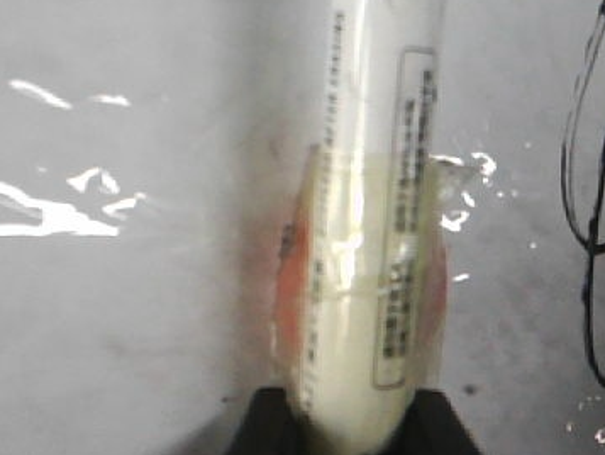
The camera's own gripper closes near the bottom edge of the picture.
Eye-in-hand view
**how far should the hand go to the side and up or down to be in front of the marker seen at (363, 362)
Options: 0.002 m to the right, 0.020 m down | 0.002 m to the right, 0.020 m up**
0.002 m to the right, 0.020 m up

**Along the viewing direction, how far away is the marker seen at (363, 362)?
Options: 0.099 m | 0.070 m**
0.099 m

